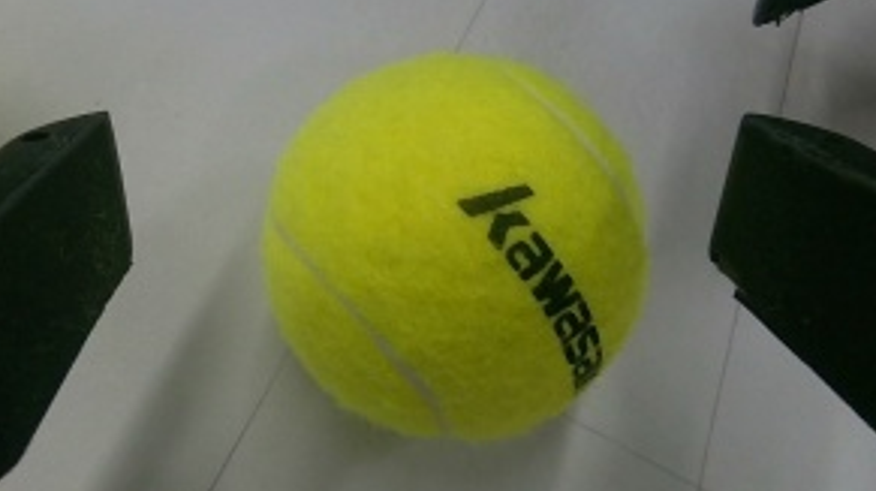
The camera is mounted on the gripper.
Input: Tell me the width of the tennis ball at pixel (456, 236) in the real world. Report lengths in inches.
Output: 2.4
